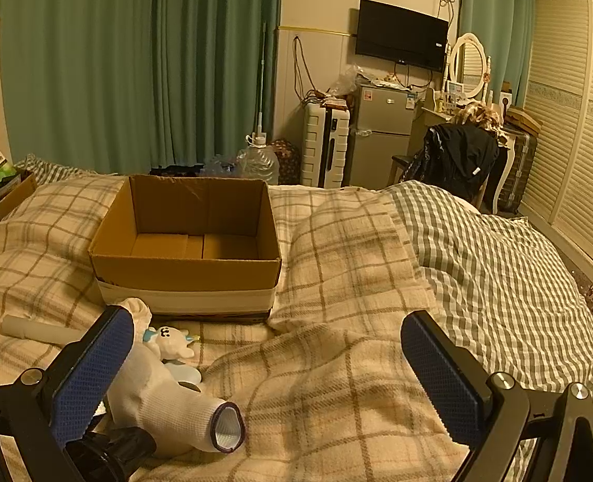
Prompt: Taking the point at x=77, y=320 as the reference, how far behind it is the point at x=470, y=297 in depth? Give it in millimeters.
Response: ~98 millimeters.

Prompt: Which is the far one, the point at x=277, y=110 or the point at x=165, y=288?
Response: The point at x=277, y=110.

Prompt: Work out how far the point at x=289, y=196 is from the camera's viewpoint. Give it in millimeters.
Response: ~636 millimeters.

